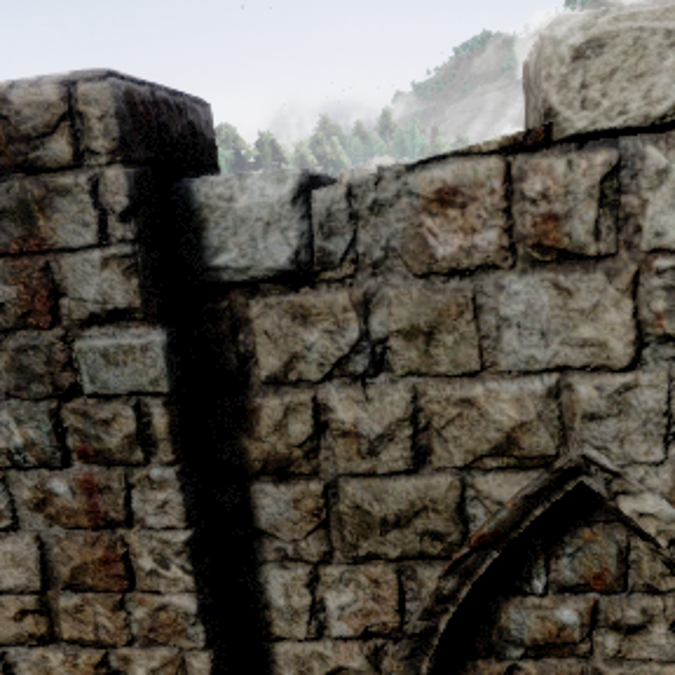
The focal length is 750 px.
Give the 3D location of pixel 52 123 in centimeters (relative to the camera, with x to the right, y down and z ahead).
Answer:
(-118, -86, 322)

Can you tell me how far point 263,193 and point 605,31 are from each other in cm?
151

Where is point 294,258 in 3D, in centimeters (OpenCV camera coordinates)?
(-20, -33, 350)

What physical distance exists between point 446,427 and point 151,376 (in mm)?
1394

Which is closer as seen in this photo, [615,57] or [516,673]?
[615,57]

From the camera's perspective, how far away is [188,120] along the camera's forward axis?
158 inches

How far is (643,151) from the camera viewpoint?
127 inches

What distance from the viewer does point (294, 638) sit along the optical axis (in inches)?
153

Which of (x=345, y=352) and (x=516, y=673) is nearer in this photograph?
(x=345, y=352)

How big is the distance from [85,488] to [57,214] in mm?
1266

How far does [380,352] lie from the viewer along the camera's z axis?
3.55m

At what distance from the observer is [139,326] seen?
333 cm

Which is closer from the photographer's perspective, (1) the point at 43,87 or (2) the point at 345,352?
(1) the point at 43,87

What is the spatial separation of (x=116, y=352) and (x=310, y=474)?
112cm

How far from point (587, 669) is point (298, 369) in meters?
2.32

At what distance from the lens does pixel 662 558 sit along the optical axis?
373 cm

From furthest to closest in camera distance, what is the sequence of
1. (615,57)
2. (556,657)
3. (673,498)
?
(556,657) → (673,498) → (615,57)

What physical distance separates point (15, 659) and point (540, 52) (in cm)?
387

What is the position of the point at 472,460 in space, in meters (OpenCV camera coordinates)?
(0.64, 0.61, 3.57)

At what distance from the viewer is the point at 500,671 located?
159 inches

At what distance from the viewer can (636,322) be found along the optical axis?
3.35 m

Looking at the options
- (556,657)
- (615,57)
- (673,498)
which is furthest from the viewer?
(556,657)

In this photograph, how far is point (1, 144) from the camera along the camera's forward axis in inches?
129
